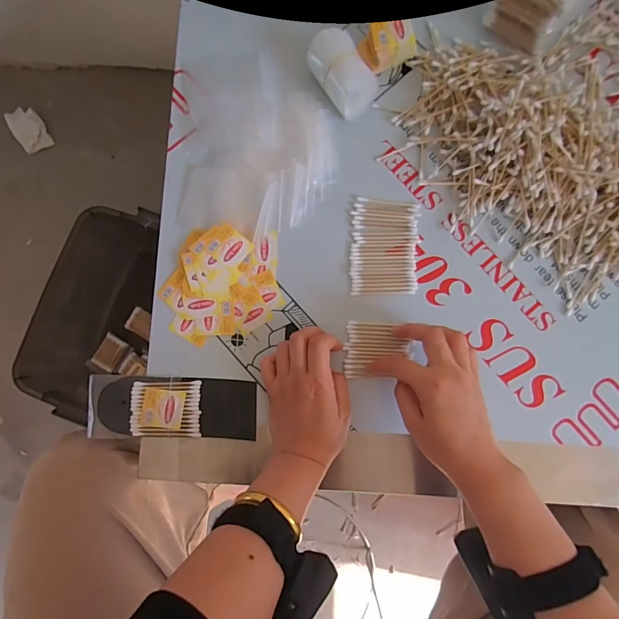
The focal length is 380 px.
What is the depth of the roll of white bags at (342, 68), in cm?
42.8
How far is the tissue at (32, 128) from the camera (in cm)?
89.7
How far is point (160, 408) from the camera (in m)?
0.403
